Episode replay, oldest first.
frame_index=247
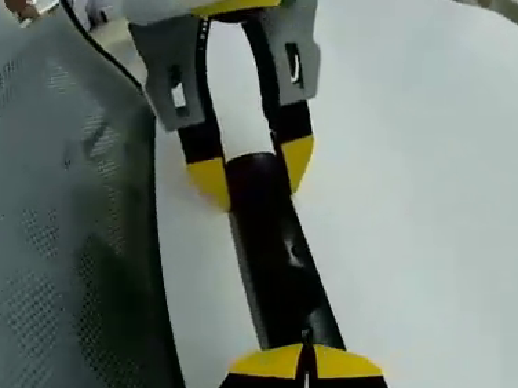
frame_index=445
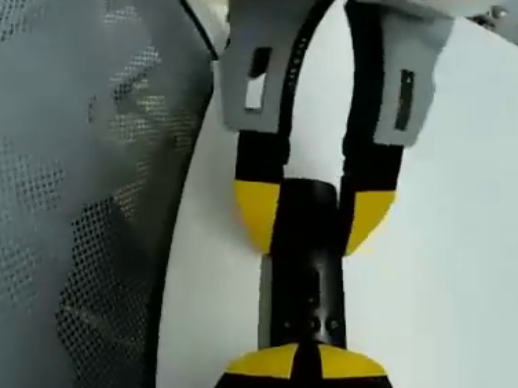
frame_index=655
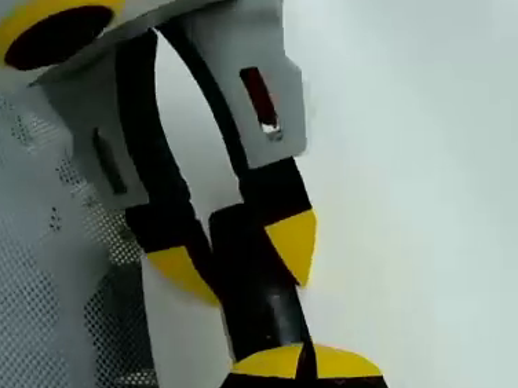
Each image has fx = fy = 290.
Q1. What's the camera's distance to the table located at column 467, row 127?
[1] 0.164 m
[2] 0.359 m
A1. [1] 0.164 m

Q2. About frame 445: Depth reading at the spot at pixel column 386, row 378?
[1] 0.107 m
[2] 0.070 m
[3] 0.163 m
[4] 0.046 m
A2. [2] 0.070 m

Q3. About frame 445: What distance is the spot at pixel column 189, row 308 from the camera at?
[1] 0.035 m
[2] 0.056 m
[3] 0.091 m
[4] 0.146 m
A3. [4] 0.146 m

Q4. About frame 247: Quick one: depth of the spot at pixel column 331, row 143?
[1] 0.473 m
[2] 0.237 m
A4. [2] 0.237 m

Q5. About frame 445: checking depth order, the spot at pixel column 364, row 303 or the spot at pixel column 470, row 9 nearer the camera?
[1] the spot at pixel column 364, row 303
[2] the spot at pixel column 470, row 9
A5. [2] the spot at pixel column 470, row 9

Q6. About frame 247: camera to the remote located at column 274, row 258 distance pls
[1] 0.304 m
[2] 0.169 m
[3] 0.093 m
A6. [2] 0.169 m

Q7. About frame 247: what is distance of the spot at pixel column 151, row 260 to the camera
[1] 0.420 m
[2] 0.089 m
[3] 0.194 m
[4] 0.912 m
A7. [3] 0.194 m

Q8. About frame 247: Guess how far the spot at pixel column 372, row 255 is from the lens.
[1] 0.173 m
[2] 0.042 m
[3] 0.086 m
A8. [1] 0.173 m

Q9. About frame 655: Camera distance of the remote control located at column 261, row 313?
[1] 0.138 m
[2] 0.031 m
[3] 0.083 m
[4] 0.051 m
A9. [1] 0.138 m

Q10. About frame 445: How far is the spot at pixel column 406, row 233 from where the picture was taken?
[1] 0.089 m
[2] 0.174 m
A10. [2] 0.174 m

